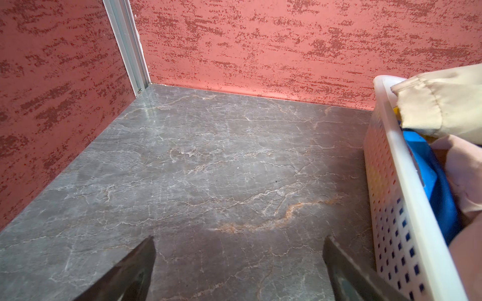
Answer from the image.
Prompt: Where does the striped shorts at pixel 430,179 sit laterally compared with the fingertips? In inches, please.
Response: Right by 5.6 inches.

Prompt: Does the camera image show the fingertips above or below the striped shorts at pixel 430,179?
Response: Below.

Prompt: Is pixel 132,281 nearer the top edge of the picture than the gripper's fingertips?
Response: No.

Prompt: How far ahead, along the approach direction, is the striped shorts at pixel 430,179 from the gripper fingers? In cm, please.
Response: 3.9 centimeters.

